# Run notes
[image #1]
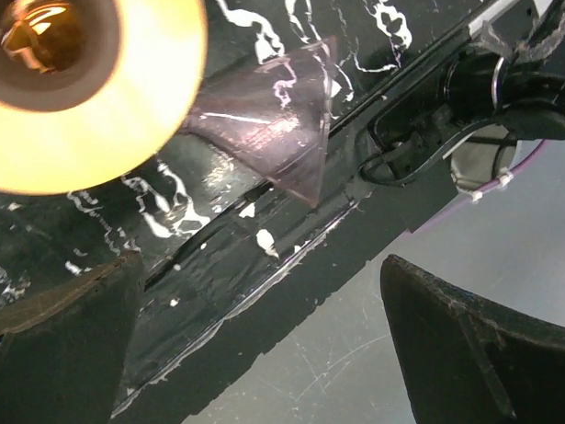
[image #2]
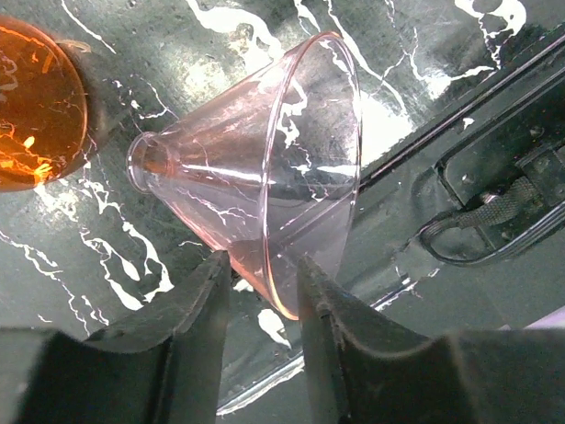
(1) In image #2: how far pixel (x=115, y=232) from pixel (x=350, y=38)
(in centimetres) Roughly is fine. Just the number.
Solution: 17
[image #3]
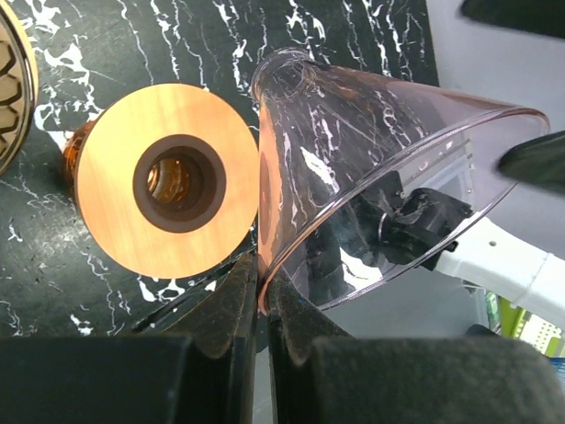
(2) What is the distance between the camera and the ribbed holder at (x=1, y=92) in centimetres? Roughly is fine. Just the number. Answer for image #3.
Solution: 16
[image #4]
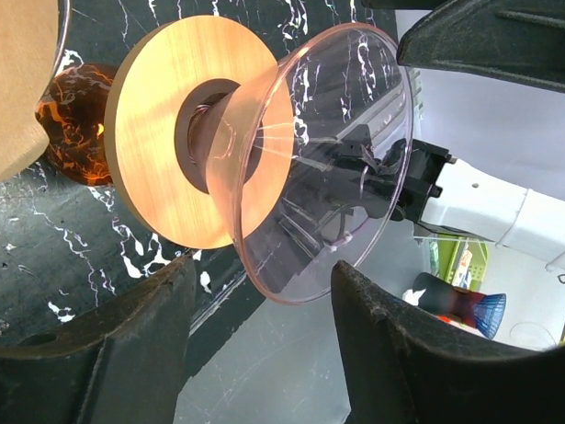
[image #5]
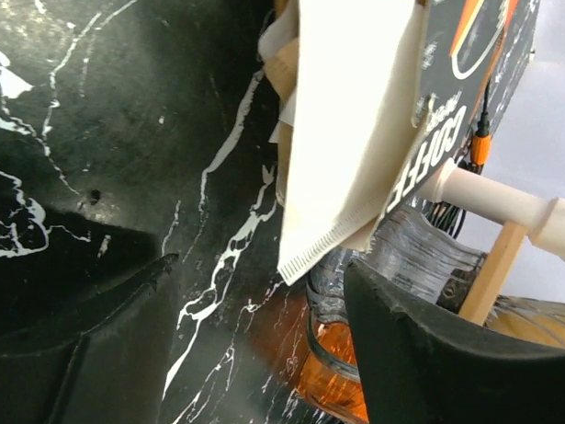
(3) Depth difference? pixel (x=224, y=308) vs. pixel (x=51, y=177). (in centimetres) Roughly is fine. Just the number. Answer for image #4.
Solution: 16
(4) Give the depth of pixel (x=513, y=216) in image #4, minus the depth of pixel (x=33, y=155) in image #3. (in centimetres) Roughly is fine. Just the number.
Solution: 9
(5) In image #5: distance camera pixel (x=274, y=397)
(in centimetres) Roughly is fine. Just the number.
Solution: 33
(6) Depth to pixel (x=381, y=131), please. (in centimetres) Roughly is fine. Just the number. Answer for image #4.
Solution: 19
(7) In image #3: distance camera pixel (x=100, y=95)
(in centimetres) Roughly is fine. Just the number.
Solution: 34
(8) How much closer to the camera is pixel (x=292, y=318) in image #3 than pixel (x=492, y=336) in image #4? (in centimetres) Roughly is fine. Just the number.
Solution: 71
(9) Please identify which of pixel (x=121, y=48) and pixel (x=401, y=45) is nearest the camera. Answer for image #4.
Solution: pixel (x=401, y=45)
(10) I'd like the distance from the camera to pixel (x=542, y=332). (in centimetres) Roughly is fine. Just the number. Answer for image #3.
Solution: 112
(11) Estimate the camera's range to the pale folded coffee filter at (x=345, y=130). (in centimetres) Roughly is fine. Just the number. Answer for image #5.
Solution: 14
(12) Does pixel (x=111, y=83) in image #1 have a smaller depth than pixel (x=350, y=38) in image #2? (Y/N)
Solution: Y
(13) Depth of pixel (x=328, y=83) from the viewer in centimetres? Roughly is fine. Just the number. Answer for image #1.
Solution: 33
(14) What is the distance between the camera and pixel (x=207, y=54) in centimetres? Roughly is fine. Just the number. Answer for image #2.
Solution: 20
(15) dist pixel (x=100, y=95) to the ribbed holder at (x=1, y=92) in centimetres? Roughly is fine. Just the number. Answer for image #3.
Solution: 18
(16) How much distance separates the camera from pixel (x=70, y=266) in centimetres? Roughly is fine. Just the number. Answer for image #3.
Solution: 34
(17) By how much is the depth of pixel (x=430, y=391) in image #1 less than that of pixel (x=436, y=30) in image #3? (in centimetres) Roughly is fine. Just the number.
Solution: 49
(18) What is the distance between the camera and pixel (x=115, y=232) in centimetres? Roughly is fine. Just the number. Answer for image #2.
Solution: 23
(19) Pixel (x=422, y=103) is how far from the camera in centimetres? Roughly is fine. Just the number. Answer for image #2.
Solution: 21
